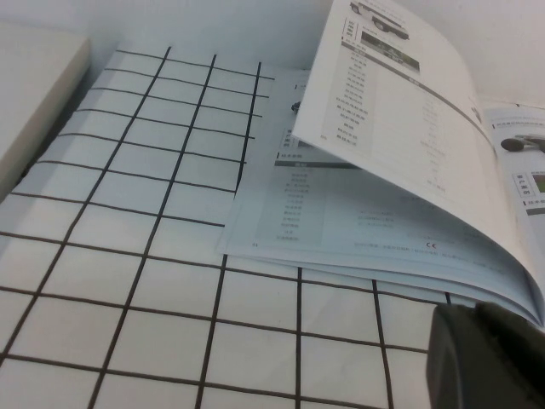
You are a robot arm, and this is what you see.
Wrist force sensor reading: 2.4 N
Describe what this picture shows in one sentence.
An open printed booklet or catalogue with a page curling up lies on a white surface marked with a black grid, with a pale block at the left edge and a dark, blurry shape at the bottom right.
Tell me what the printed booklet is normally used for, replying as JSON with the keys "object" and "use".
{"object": "printed booklet", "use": "reading printed information"}
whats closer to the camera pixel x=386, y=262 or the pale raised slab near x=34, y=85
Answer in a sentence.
Looking at pixel x=386, y=262 and the pale raised slab near x=34, y=85, what sits nearer the lens is pixel x=386, y=262.
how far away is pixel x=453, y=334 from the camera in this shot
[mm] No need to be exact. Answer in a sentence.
The depth of pixel x=453, y=334 is 96 mm.
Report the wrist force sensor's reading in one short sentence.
The wrist force sensor reads 2.4 N.
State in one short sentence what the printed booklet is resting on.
The booklet is on a white surface with black grid lines.
